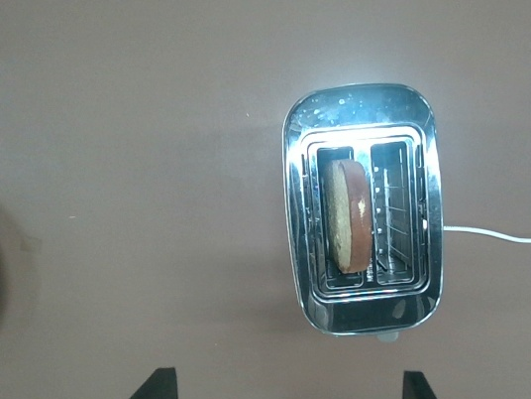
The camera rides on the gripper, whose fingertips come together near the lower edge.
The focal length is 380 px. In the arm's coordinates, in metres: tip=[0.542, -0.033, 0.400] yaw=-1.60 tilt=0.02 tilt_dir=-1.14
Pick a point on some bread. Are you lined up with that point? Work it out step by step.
Bread: at (349, 208)
Where the gripper would land: (302, 275)
Error right in the picture ~ 0.041 m
Error up in the picture ~ 0.068 m
Picture right, in the arm's axes = (cos(yaw), sin(yaw)) = (cos(-1.60), sin(-1.60)) = (-0.029, -1.000)
Picture up, in the arm's axes = (-sin(yaw), cos(yaw)) = (1.000, -0.029)
Move = error right * picture right + error up * picture up = 0.041 * (-0.029, -1.000) + 0.068 * (1.000, -0.029) = (0.067, -0.043) m
New position = tip + move = (0.542, -0.033) + (0.067, -0.043) = (0.609, -0.076) m
Distance to move = sqrt(0.067**2 + (-0.043)**2) = 0.080 m
Lined up (within 0.02 m)? 0.080 >= 0.02, so no
